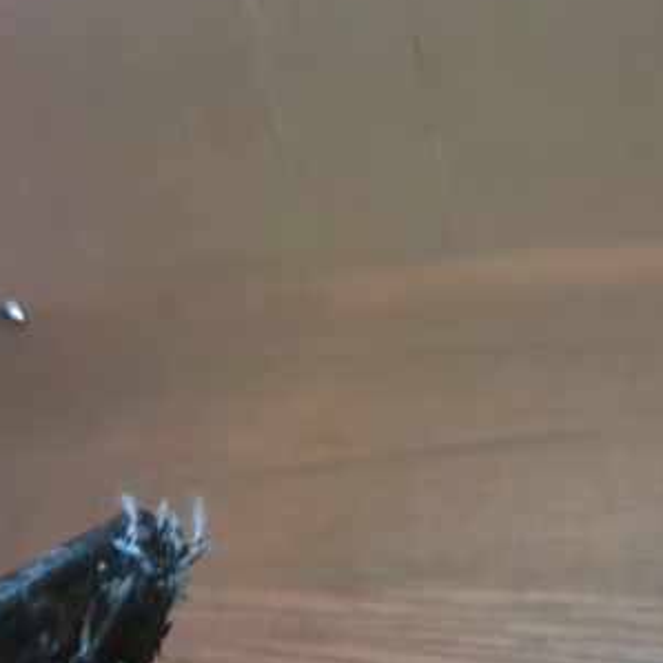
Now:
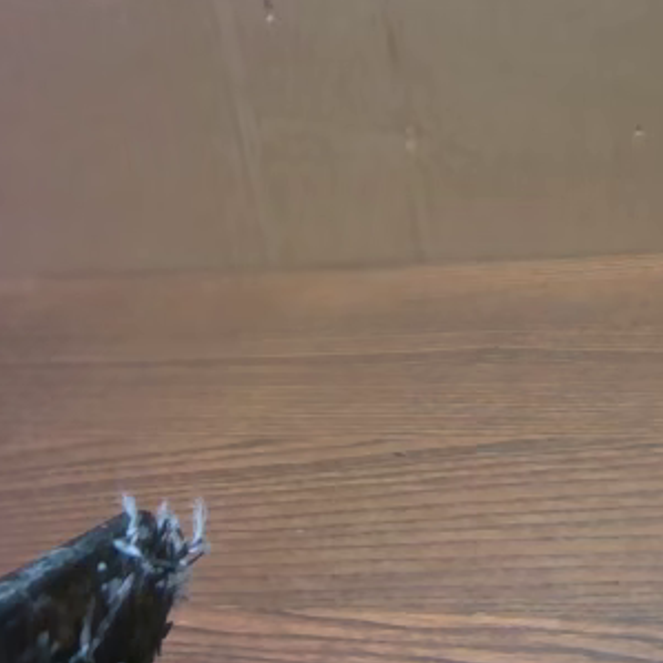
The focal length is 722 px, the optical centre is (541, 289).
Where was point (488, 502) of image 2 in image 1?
[531, 489]
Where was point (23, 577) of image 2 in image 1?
on the gripper
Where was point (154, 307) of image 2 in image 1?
[205, 306]
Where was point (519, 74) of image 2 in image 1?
[539, 74]
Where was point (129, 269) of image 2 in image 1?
[176, 268]
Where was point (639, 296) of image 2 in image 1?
[660, 283]
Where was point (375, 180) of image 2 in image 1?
[405, 179]
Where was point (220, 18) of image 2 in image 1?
[251, 32]
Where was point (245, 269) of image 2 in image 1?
[285, 265]
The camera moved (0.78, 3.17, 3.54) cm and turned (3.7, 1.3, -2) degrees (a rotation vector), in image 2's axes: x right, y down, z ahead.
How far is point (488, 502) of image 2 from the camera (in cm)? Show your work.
In image 1: (531, 489)
Lens distortion: small
Without the rotation = (531, 489) rotated by (-3.7, -1.3, 2) degrees = (506, 540)
Disparity in y = 540 - 502 = 38 px
Pixels from centre = 540 - 289 = 251 px
Depth = (focal length * move down - pixels from centre * move ahead) / disparity = (722 * 3.17 - 251 * 3.54) / 38 = (2288.74 - 888.54) / 38 = 1400.2 / 38 = 36.8 cm
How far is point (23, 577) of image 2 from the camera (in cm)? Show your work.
In image 1: it moves with the camera, so can't triangulate
Estimated depth ~ 7.2 cm
